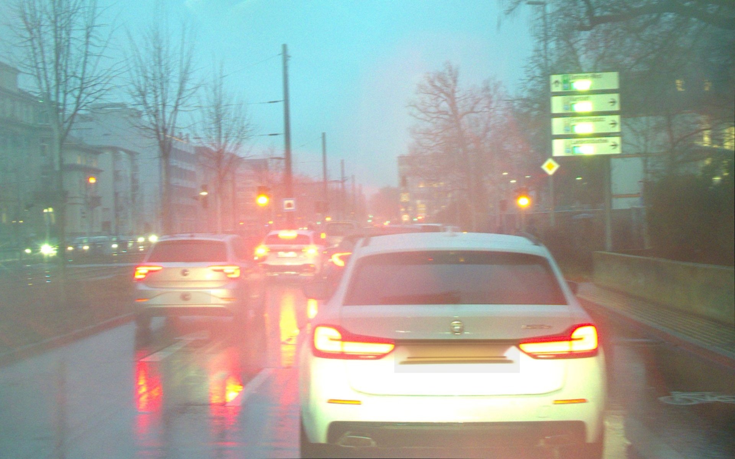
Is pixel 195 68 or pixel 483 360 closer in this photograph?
pixel 483 360

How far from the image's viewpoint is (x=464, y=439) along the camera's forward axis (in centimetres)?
706

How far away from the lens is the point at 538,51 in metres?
34.5

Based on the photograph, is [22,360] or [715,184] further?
[715,184]

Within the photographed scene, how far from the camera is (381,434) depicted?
23.1ft

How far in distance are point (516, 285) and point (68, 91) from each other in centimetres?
1740

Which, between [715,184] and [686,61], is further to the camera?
[686,61]

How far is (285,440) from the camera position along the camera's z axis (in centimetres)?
707

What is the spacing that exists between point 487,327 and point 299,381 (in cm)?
107

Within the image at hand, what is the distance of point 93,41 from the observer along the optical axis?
2365cm

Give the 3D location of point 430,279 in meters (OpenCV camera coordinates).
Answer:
(0.36, 0.30, 7.19)

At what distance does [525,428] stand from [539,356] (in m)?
0.39

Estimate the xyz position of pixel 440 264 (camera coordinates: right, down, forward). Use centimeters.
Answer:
(41, 22, 720)

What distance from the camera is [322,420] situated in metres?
7.18

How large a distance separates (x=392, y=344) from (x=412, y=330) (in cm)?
13

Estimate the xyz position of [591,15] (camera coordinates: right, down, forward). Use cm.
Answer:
(529, -486, 3063)

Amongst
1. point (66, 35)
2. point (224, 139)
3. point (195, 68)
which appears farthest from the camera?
point (224, 139)

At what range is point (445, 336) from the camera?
7.11 m

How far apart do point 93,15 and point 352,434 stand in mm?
17494

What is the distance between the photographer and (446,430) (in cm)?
707

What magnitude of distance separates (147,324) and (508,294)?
12.7 m

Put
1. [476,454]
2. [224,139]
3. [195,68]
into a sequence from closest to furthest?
[476,454]
[195,68]
[224,139]

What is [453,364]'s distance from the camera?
7.11 m
